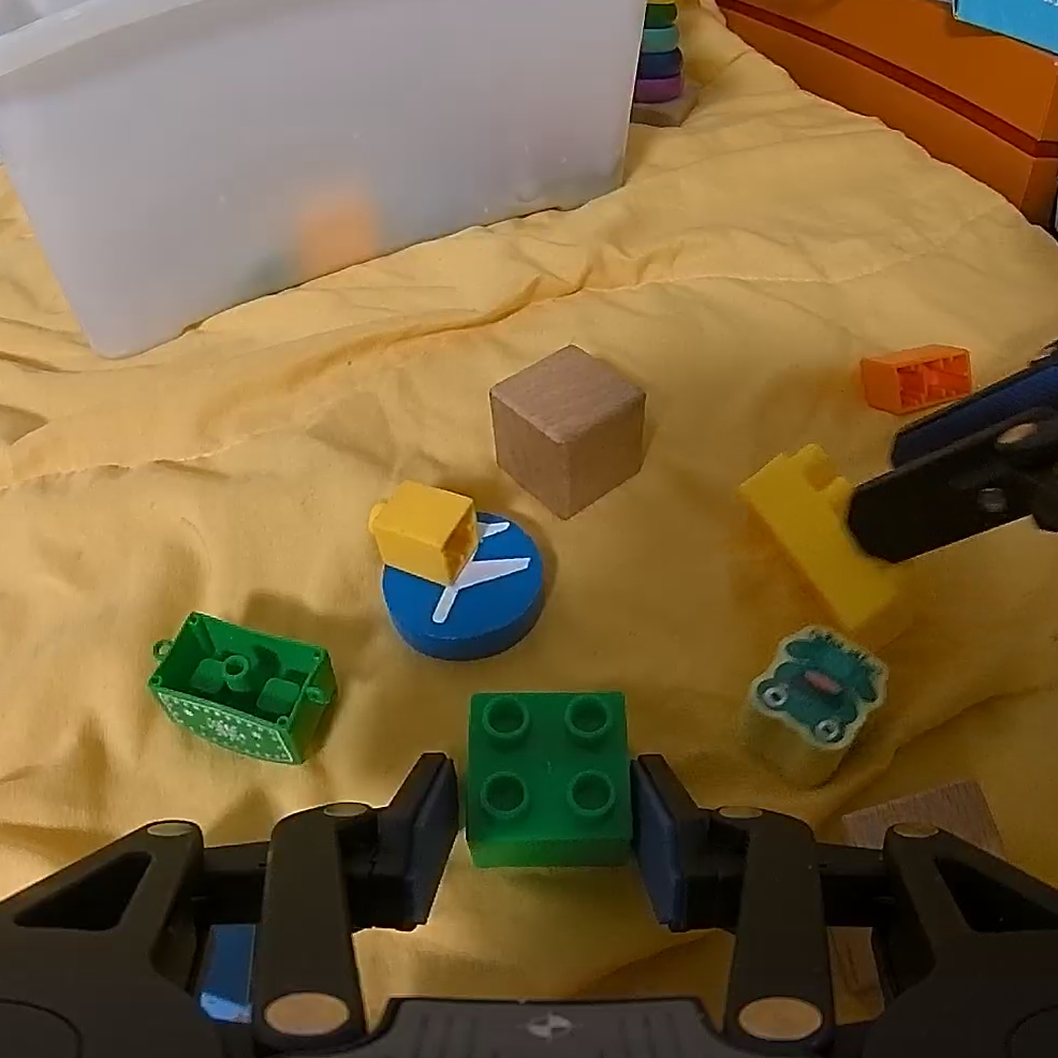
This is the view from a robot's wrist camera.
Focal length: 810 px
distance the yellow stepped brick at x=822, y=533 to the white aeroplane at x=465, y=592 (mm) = 83
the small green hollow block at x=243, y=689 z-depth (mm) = 160
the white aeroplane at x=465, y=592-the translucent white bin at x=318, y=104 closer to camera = white aeroplane
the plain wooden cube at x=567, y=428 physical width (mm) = 41
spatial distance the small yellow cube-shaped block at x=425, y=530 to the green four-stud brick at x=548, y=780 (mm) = 64
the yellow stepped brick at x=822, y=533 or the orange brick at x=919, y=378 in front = yellow stepped brick
